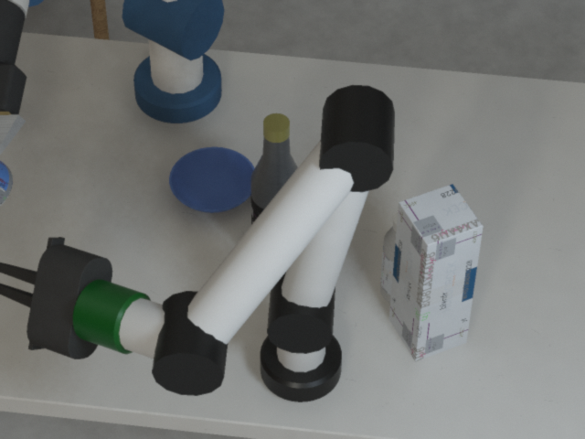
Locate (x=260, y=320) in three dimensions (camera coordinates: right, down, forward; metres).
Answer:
(-0.037, 0.120, 1.930)

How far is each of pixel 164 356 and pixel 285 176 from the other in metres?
0.356

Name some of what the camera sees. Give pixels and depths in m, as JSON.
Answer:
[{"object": "bowl", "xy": [212, 179], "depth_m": 2.073}]

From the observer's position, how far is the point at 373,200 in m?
2.057

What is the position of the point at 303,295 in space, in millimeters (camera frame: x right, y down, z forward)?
(12, 81, 1736)

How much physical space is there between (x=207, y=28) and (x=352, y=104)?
53.6 cm

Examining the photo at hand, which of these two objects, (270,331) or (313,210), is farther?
(270,331)

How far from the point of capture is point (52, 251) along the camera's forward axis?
168.8 cm

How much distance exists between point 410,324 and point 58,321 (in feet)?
1.380

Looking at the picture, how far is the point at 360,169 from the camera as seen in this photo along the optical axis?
61.63 inches

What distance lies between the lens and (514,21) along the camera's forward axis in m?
3.380

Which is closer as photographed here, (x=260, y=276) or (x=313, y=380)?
(x=260, y=276)

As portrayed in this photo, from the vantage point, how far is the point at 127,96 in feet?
7.144

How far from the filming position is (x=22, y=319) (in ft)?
6.328

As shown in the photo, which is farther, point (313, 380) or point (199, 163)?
point (199, 163)

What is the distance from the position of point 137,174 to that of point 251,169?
0.149 metres

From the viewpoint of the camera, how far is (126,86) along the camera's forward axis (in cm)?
219.0

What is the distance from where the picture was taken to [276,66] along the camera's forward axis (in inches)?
87.31
